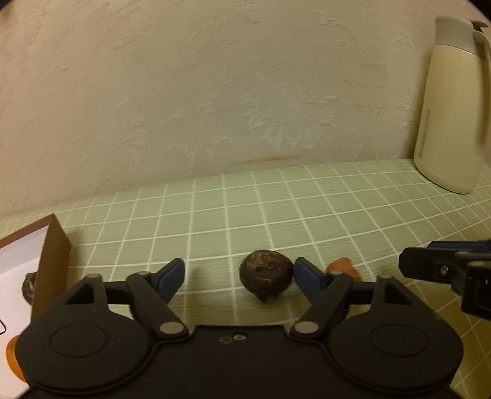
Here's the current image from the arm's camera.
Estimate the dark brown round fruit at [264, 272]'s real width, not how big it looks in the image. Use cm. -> Just about 3.2 cm.
